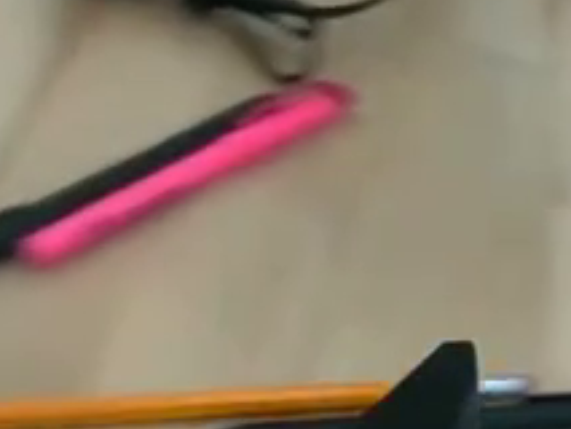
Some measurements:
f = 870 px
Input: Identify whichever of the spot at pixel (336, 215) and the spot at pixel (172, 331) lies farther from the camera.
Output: The spot at pixel (336, 215) is the more distant one.
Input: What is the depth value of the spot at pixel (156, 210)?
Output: It's 29.4cm away.
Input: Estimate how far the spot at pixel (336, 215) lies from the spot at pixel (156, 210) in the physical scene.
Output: Around 6.0cm.
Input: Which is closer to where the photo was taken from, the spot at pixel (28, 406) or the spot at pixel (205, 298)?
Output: The nearer one is the spot at pixel (28, 406).
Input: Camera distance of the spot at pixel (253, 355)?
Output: Close to 26.7cm.
